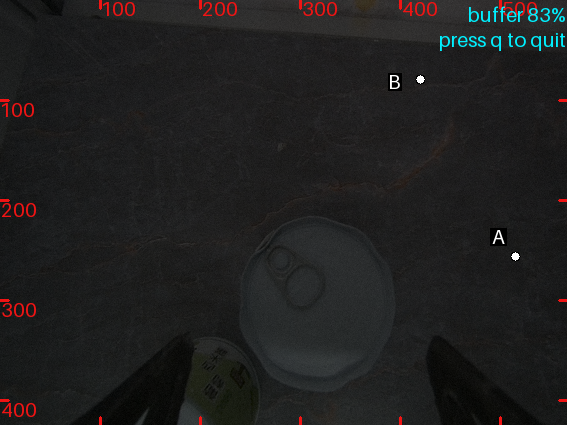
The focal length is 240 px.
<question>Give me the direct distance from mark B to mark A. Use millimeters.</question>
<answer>147 mm</answer>
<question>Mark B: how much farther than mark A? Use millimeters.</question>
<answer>26 mm</answer>
